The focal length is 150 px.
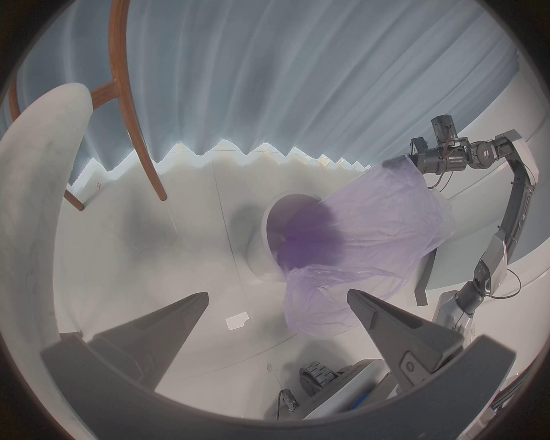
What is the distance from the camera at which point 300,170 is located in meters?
0.773

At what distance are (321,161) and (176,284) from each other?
97.8cm

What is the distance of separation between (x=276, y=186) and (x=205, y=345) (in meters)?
0.645

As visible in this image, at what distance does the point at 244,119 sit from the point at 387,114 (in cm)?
80.1

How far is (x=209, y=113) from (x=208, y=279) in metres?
0.508

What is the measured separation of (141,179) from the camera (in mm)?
416

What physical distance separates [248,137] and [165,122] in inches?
12.11

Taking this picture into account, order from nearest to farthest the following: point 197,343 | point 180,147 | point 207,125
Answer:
point 197,343, point 207,125, point 180,147

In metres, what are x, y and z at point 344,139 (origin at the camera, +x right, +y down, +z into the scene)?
(0.396, -0.465, 0.739)

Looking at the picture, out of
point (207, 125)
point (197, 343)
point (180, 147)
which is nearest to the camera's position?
point (197, 343)

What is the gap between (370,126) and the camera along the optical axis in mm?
631

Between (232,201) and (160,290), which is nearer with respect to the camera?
(160,290)

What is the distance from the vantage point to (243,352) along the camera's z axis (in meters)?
0.345

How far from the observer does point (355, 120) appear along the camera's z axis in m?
0.627

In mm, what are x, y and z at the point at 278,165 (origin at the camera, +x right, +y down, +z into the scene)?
(16, -279, 719)

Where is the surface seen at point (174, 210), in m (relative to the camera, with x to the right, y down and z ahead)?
(-0.333, -0.034, 0.435)

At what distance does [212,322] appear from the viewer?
13.90 inches

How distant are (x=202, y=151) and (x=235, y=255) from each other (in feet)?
1.345

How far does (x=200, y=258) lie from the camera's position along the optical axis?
416 millimetres

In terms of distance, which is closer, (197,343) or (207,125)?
(197,343)

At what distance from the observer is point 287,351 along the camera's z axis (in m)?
0.389

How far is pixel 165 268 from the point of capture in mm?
359
